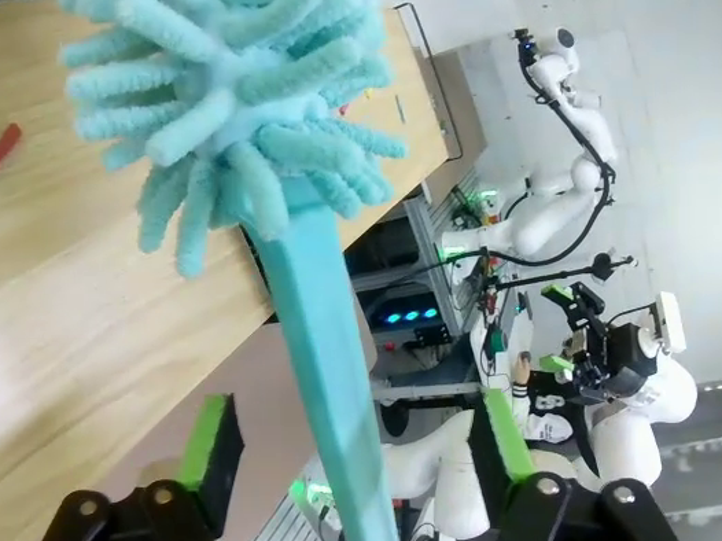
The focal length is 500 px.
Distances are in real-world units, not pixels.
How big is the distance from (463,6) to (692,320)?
279.6cm

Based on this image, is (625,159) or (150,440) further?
(625,159)

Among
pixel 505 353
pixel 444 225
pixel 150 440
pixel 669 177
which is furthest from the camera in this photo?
pixel 669 177

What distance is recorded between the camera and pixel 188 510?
0.297 ft

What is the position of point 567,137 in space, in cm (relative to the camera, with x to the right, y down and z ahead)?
(135.3, -86.8, 299.6)

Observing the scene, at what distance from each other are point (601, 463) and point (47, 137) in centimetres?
74.9

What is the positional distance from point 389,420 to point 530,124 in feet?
6.805

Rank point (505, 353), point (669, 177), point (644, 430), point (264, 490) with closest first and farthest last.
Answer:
point (644, 430)
point (264, 490)
point (505, 353)
point (669, 177)

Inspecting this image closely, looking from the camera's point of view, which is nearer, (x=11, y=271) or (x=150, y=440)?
(x=11, y=271)

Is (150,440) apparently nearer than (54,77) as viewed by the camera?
No

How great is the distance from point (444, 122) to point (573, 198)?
67.3cm

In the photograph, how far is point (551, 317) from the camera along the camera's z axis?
3105mm

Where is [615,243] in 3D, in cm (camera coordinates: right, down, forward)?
(176.7, -19.1, 314.8)

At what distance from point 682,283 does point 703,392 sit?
995 mm

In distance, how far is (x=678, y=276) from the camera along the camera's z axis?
3028 mm

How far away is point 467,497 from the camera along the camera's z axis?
80.8 cm

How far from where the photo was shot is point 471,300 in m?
2.114

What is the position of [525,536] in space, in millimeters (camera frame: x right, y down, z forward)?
(32, 51, 83)

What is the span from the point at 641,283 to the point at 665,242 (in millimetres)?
360

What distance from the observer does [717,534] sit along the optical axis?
2108 millimetres

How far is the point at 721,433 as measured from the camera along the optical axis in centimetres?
278.3

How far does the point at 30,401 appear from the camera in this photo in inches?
5.83

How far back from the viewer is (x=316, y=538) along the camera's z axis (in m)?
0.980
